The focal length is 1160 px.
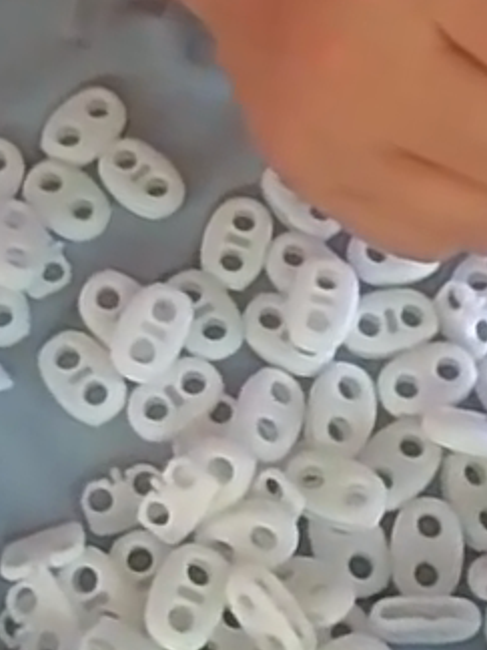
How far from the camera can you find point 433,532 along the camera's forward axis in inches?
9.92

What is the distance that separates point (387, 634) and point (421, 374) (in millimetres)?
58

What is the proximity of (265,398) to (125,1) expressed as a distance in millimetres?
110

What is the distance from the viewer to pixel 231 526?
24.3cm

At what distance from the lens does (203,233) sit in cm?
27.1

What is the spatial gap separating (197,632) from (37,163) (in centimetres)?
11.5

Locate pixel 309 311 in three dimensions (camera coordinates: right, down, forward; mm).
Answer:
(15, -3, 257)

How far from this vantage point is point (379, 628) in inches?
9.30

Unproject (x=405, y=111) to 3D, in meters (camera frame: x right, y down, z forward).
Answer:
(0.029, -0.039, 0.211)

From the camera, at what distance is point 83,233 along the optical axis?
269 millimetres

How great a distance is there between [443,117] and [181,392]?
8.6cm

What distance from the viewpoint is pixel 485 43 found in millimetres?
201

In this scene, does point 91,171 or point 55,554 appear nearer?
point 55,554

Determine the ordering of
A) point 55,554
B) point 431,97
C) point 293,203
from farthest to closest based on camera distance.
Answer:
1. point 293,203
2. point 55,554
3. point 431,97

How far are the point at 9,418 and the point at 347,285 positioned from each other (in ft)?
0.265

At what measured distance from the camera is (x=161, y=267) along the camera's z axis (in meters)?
0.267

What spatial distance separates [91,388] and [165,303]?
0.025 m

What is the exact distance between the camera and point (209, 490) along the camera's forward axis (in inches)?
9.53

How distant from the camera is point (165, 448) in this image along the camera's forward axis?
25.6 cm

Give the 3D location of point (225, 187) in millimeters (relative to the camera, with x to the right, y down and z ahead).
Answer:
(-4, -33, 275)

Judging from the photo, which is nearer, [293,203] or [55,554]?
[55,554]

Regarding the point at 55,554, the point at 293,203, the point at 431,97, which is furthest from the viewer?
the point at 293,203

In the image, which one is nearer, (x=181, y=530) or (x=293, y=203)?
(x=181, y=530)
